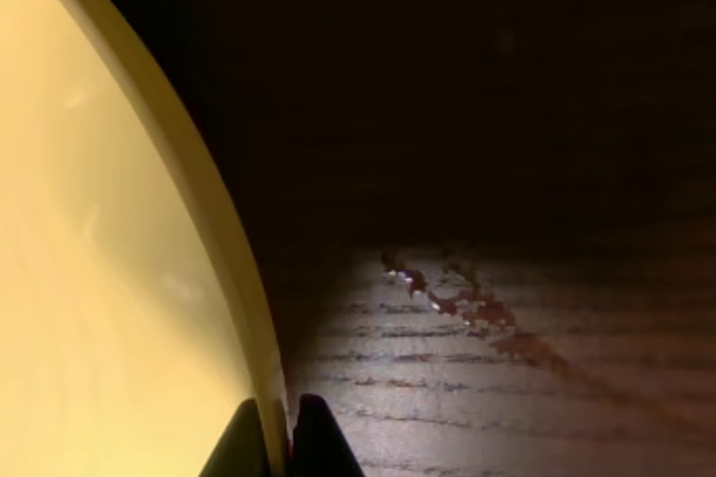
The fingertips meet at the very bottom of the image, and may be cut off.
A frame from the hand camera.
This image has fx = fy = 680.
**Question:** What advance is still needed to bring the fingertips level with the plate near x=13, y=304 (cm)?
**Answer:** 2.6

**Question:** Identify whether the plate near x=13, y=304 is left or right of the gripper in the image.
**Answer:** left

